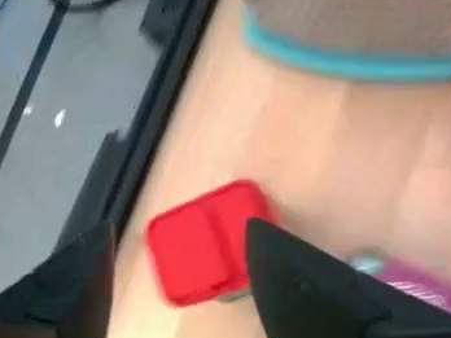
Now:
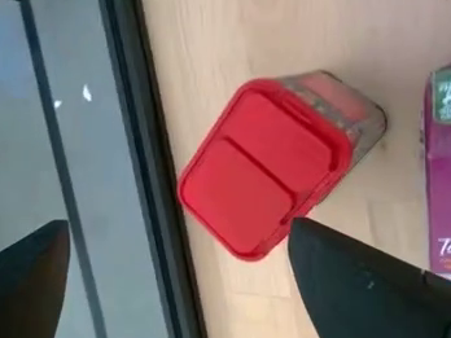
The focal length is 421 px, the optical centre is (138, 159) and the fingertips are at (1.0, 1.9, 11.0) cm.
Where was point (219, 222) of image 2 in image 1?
[167, 265]
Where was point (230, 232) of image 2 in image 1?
[171, 276]
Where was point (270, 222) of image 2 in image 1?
[205, 282]
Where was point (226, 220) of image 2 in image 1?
[172, 267]
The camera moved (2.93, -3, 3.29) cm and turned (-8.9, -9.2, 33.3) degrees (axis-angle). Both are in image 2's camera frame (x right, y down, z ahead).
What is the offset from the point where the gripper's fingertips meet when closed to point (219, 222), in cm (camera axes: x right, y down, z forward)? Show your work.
In image 1: (167, 265)
Lens distortion: small
Without the rotation = (167, 265) rotated by (8.9, 9.2, -33.3) degrees = (267, 151)
Parallax in y = 151 - 222 = -71 px
Pixels from centre = 151 - 159 = -8 px
Depth = (focal length * move down - pixels from centre * move ahead) / parallax = (421 * (-3) - (-8) * 3.29) / (-71) = (-1263 - (-26.32)) / (-71) = -1236.68 / (-71) = 17.4 cm
Right of the camera = (x - centre x) * depth / focal length = (219 - 138) * 17.4 / 421 = 3.3 cm
Down from the camera = (y - centre y) * depth / focal length = (222 - 159) * 17.4 / 421 = 2.6 cm
Offset = (right, down, depth) - fingertips = (3.3, 2.6, 17.4) - (1.0, 1.9, 11.0) = (2.3, 0.7, 6.4) cm
If I closed now, would that point be between the fingertips? no
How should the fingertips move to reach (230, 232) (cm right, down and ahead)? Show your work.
In image 1: (171, 276)
Lens distortion: small
Without the rotation = (171, 276) rotated by (8.9, 9.2, -33.3) degrees = (277, 158)
Parallax in y = 158 - 232 = -74 px
Pixels from centre = 158 - 159 = -1 px
Depth = (focal length * move down - pixels from centre * move ahead) / parallax = (421 * (-3) - (-1) * 3.29) / (-74) = (-1263 - (-3.29)) / (-74) = -1259.71 / (-74) = 17.0 cm
Right of the camera = (x - centre x) * depth / focal length = (230 - 138) * 17.0 / 421 = 3.7 cm
Down from the camera = (y - centre y) * depth / focal length = (232 - 159) * 17.0 / 421 = 2.9 cm
Offset = (right, down, depth) - fingertips = (3.7, 2.9, 17.0) - (1.0, 1.9, 11.0) = (2.7, 1.0, 6.0) cm
If I closed now, would that point be between the fingertips? no
